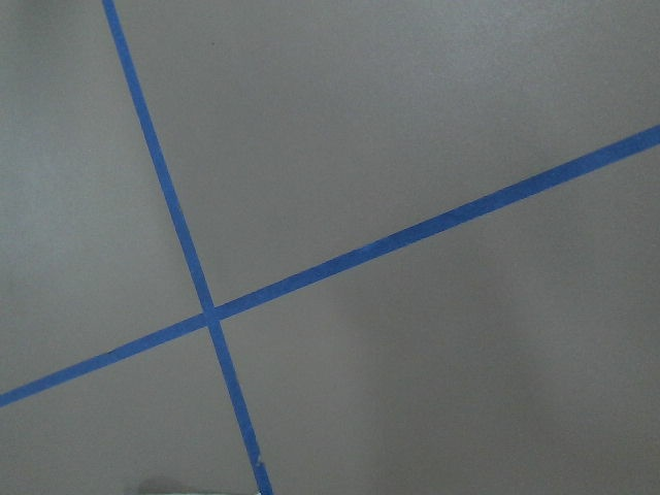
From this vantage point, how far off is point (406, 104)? It's about 12.0 inches away.
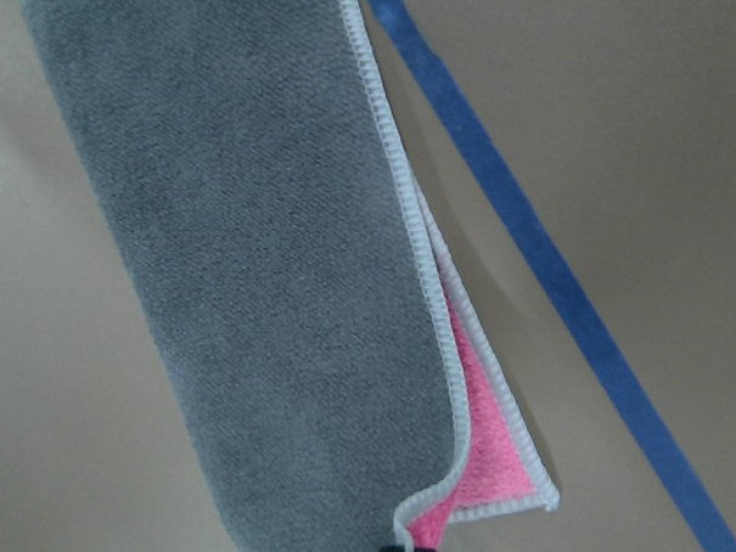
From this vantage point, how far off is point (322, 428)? It's about 8.3 inches away.
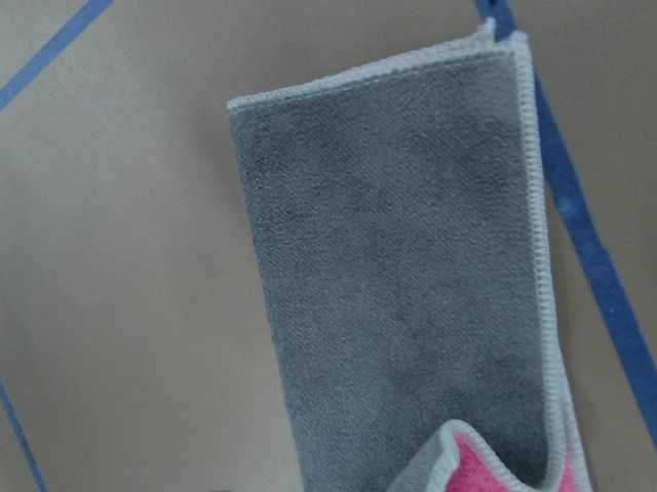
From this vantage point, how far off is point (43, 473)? It's about 13.8 inches away.
